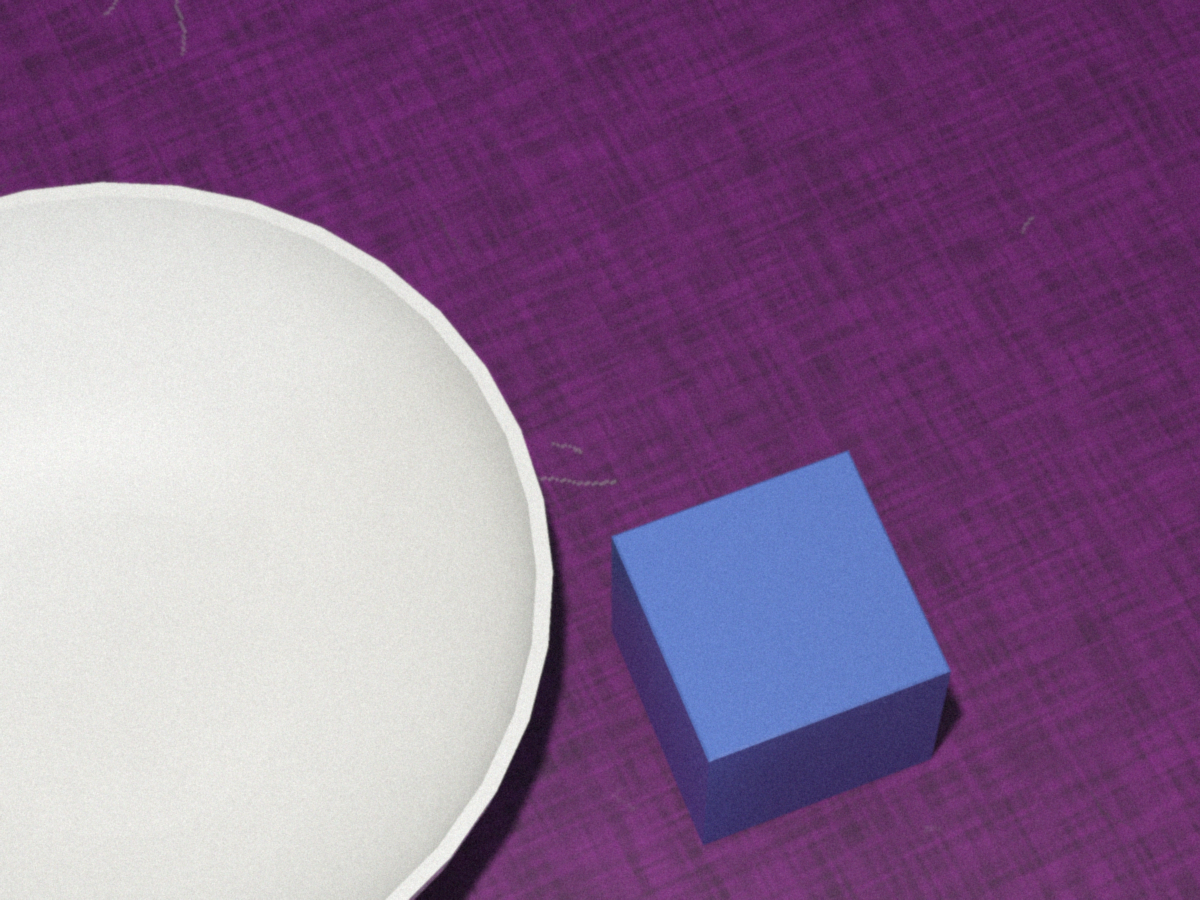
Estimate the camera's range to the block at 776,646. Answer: 70.2 centimeters
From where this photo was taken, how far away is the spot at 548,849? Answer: 73.7 centimeters
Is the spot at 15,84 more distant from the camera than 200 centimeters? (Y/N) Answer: N
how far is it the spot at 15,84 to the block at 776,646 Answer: 22.5 centimeters
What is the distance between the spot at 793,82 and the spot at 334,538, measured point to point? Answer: 14.6 centimeters
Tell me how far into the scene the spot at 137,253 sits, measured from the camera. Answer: 75.6 centimeters
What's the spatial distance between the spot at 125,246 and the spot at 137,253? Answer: 0.3 centimeters
